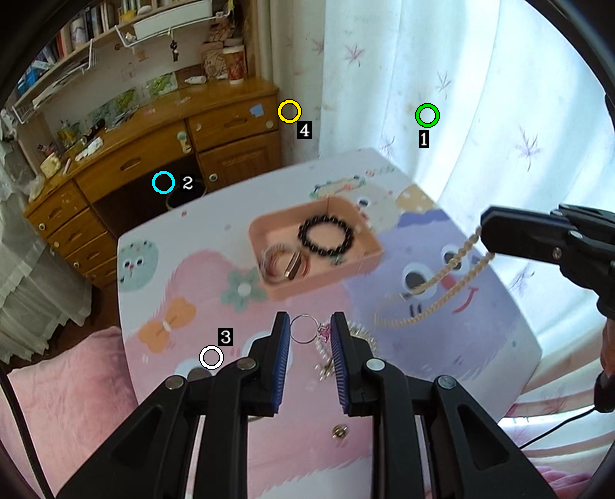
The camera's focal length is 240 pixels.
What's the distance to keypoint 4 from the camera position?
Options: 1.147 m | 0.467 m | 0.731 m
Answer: 0.731 m
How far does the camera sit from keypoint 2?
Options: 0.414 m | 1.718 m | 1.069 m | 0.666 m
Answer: 1.069 m
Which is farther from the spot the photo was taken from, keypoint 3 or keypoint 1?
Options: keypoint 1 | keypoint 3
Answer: keypoint 1
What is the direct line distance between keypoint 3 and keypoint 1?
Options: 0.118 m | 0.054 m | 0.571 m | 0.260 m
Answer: 0.571 m
